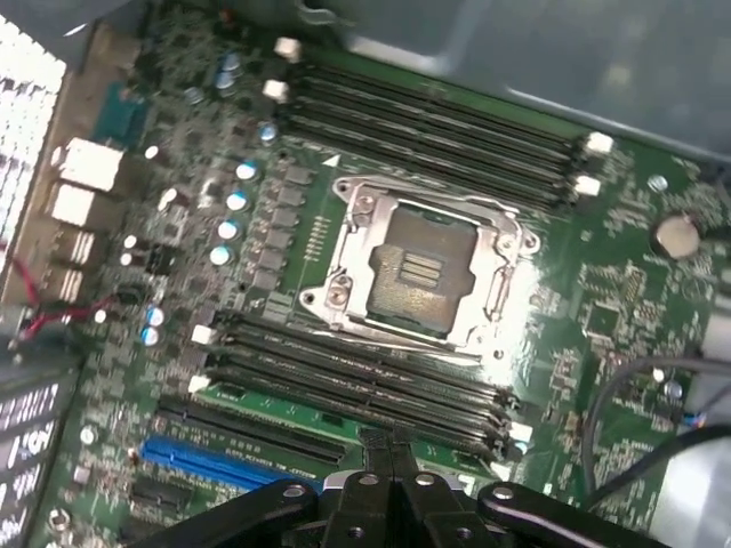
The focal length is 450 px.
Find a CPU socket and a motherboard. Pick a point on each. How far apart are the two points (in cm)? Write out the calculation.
CPU socket: pixel (425, 259), depth ≈ 21.4 cm
Motherboard: pixel (356, 242), depth ≈ 20.9 cm
Difference across the image ≈ 3.3 cm
Depth difference = 21.4 - 20.9 = 0.5 cm
Distance = √(difference across the image² + depth difference²) = √(3.3² + 0.5²) = 3.3 cm
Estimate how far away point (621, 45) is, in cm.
15.9
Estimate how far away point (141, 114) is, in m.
0.216
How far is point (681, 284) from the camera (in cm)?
21.9
